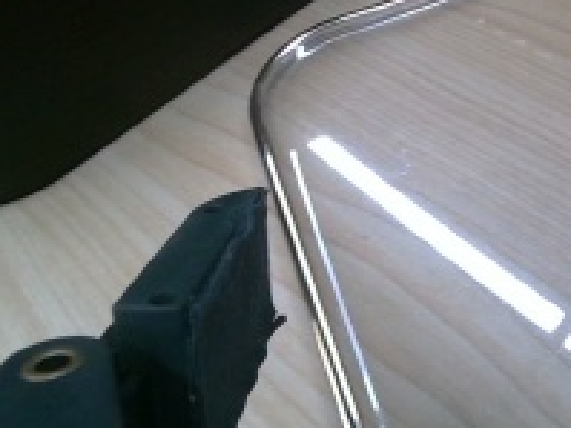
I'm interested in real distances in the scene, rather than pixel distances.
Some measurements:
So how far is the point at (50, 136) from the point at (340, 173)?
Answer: about 95 mm
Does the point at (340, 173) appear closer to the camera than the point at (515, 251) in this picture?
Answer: no
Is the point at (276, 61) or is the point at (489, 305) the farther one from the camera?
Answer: the point at (276, 61)
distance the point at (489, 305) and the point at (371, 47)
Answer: about 112 mm
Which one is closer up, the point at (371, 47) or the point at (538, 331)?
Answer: the point at (538, 331)
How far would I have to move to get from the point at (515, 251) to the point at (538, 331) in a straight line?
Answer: about 24 mm
